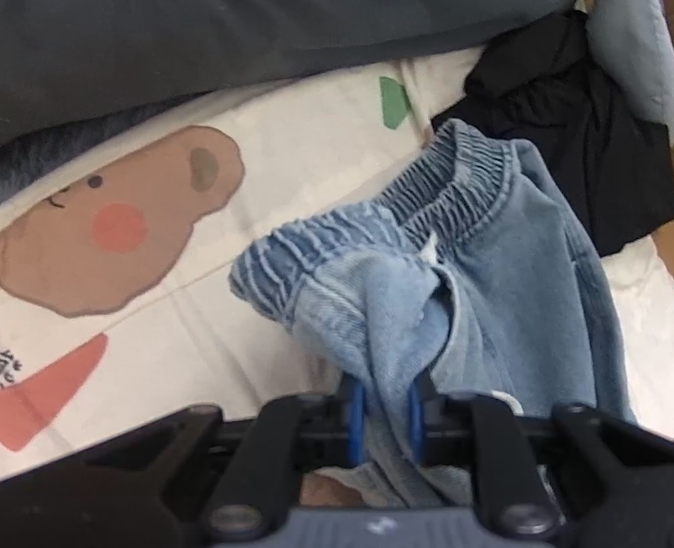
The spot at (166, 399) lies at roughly 28.1 centimeters from the camera.
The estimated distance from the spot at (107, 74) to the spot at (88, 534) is 28.2 centimeters.
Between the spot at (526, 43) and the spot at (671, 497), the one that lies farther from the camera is the spot at (526, 43).
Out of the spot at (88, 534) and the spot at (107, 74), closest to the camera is the spot at (88, 534).
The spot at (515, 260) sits 34.6 centimeters from the camera.
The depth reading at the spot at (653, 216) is 42.2 centimeters.
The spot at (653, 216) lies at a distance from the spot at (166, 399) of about 46.0 centimeters.
